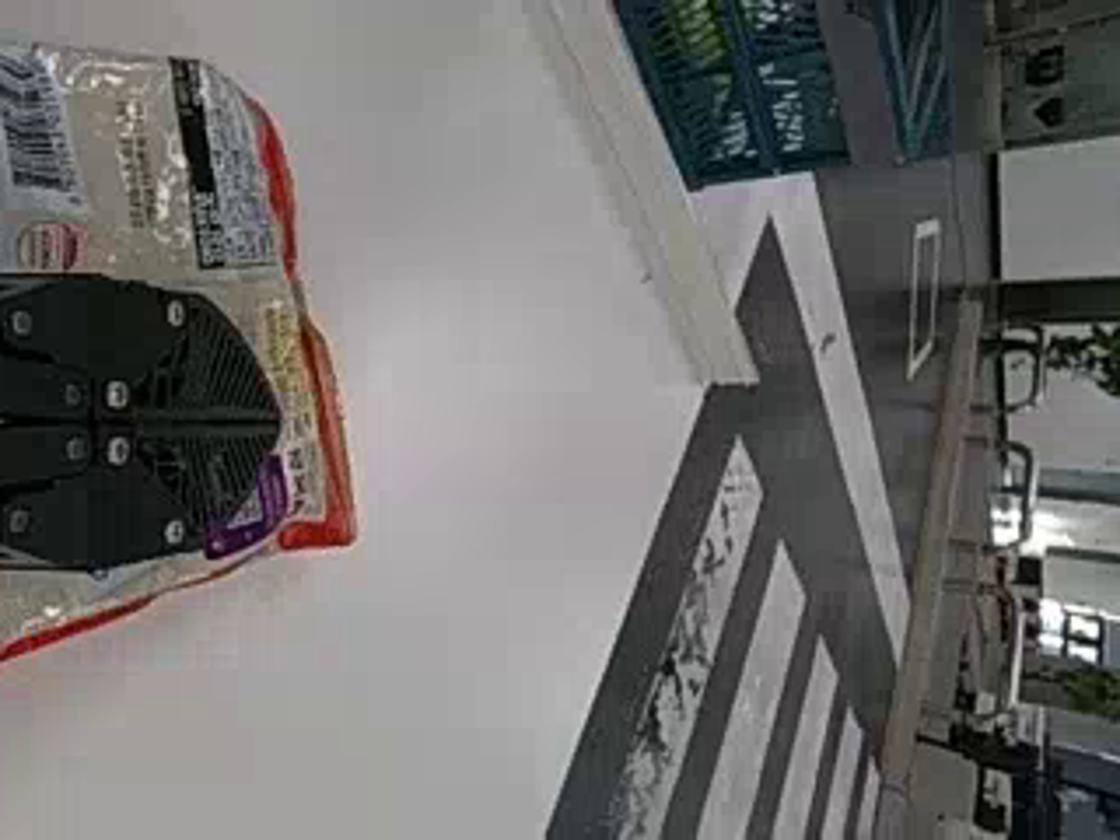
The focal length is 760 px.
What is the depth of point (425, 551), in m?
0.377
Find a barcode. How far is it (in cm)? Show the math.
Pixel: (43, 166)
Endpoints: (21, 59), (46, 186)
Size in the image = √((46 - 21)² + (186 - 59)²) = 129 px
Actual size ≈ 3.2 cm
Depth = focal length · actual size / size in the image = 760 · 3.2 / 129 = 18.9 cm
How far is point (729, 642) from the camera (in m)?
2.823
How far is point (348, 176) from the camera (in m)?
0.328
